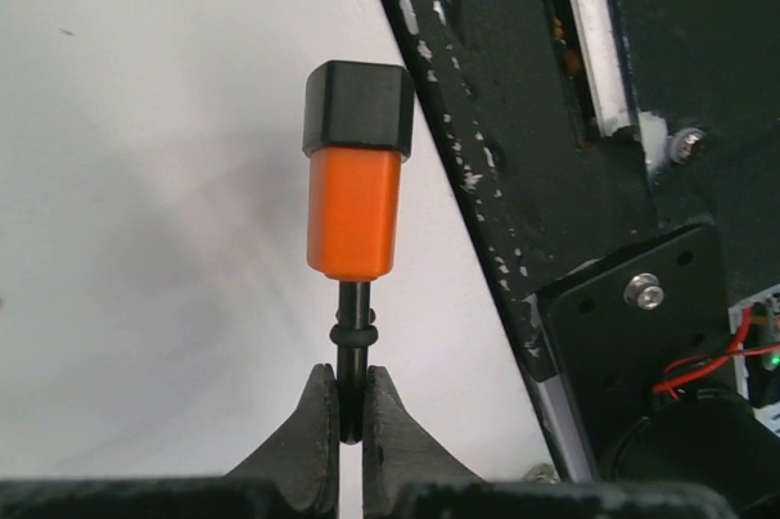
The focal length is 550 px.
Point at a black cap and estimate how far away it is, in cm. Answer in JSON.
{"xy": [360, 109], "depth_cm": 10.6}
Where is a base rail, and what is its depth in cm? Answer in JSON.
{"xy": [509, 193], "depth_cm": 19.1}
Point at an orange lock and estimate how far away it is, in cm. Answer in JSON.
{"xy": [355, 212], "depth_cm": 11.1}
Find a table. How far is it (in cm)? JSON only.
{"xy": [72, 129], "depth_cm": 16.1}
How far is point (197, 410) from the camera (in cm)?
21.2
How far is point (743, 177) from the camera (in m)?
0.199
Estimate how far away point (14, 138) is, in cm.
15.9
